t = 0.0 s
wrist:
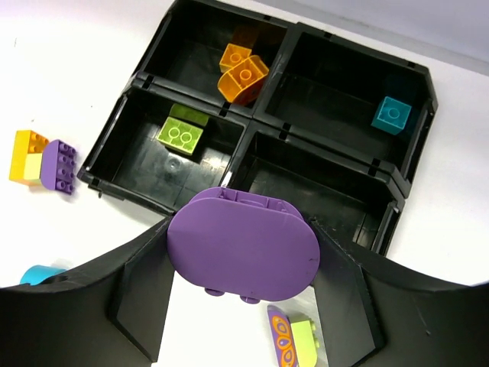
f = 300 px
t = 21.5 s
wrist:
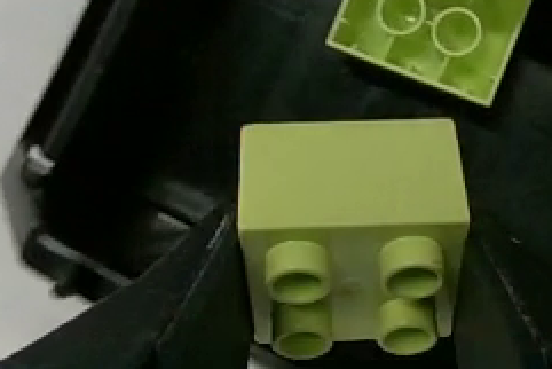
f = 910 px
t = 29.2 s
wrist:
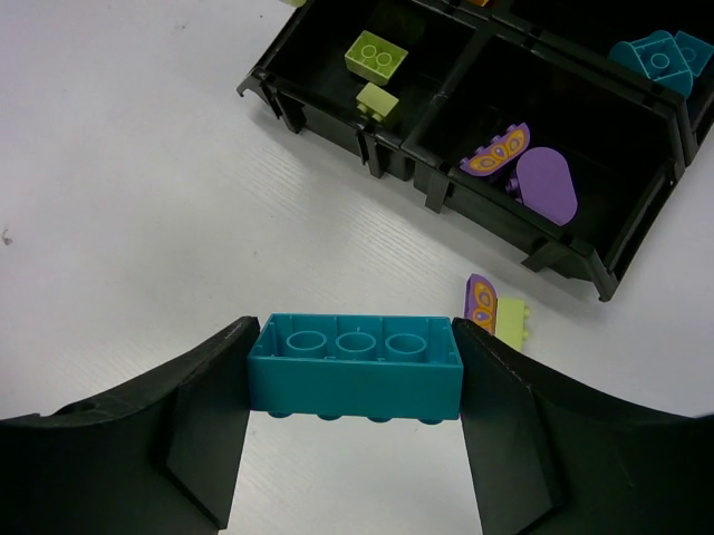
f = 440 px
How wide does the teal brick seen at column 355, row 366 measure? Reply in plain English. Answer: Maybe 3.3 cm.
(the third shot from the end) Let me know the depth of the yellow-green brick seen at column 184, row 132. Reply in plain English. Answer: Looks like 35.9 cm.
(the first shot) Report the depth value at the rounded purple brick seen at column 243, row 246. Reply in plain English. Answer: It's about 11.5 cm away.
